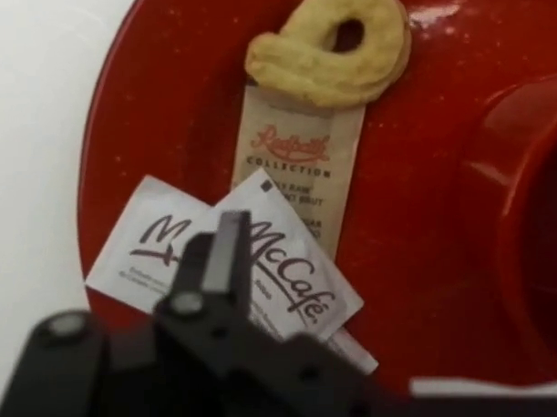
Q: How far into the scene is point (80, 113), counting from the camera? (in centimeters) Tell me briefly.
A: From where the picture was taken, point (80, 113) is about 24.5 centimeters away.
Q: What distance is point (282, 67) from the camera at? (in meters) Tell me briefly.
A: From the lens, point (282, 67) is about 0.217 meters away.
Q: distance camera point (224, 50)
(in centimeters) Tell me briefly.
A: Point (224, 50) lies at roughly 22.2 centimeters from the camera.
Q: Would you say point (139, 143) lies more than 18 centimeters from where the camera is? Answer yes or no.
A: Yes
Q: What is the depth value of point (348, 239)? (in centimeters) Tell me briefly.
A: Point (348, 239) lies at roughly 24.6 centimeters from the camera.
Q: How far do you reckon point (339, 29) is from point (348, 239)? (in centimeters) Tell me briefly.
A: The distance separating point (339, 29) and point (348, 239) is roughly 7.6 centimeters.
